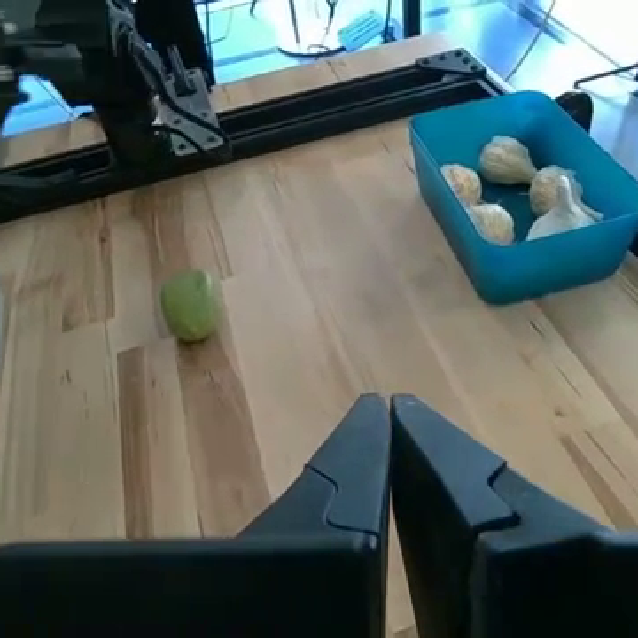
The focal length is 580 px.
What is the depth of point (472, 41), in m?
2.67
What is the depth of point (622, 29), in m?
2.62
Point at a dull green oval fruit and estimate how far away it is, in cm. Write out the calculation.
Pixel: (186, 291)
Edge pixels: (189, 272), (189, 341)
Size in pixels = 341 - 272 = 69 px
Actual size ≈ 5.1 cm
Depth = focal length * actual size / size in pixels = 580 * 5.1 / 69 = 42.9 cm
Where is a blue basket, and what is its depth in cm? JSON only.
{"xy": [518, 272], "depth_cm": 39.8}
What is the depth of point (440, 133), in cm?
50.6
